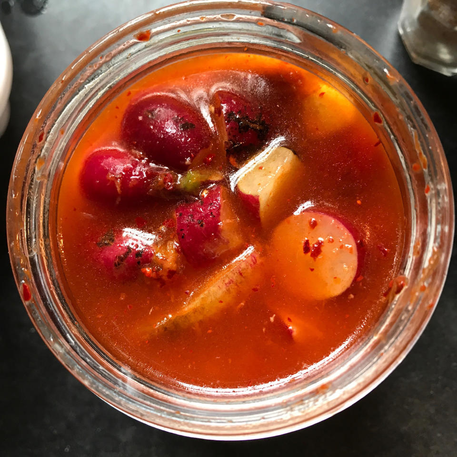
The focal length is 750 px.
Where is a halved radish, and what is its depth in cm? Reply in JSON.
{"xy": [314, 255], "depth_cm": 16.8}
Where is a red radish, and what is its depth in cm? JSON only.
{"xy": [213, 294], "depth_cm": 16.9}
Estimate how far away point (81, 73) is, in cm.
17.5
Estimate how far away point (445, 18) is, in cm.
19.1
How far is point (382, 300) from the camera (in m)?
0.17
